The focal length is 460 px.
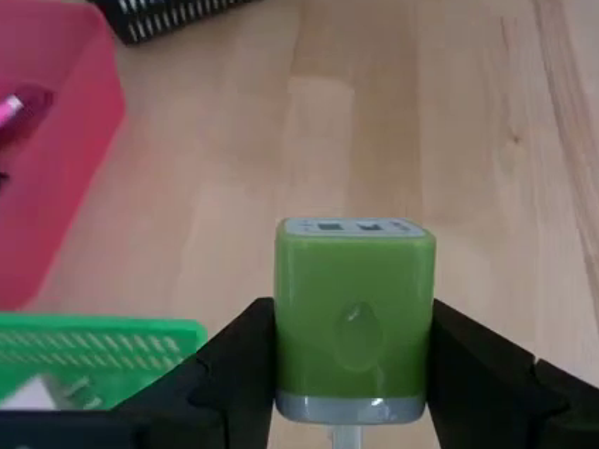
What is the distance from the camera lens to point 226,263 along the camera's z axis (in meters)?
0.269

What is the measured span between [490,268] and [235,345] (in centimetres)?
22.8

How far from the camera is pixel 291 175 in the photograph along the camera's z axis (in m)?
0.300

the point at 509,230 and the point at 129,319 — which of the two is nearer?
the point at 129,319

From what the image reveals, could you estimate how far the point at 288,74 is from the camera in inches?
13.56

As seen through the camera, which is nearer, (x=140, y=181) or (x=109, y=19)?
(x=140, y=181)

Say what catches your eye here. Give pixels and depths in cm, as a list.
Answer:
- glossy lime-green plug adapter (351, 316): 8.6 cm

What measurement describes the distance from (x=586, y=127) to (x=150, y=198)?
0.989 ft

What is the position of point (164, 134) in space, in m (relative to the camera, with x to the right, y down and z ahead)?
(-0.093, -0.062, 0.316)

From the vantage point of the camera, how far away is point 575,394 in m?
0.061

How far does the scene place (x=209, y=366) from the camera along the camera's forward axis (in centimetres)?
6.9

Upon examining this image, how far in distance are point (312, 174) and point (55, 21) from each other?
0.190 m

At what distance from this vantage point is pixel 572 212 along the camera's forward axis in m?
0.289

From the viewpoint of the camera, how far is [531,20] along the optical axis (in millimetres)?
376

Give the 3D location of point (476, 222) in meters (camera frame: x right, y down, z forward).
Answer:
(0.109, -0.001, 0.284)

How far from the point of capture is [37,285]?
0.837 feet

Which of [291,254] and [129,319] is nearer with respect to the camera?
[291,254]

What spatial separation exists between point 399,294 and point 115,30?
0.332 metres
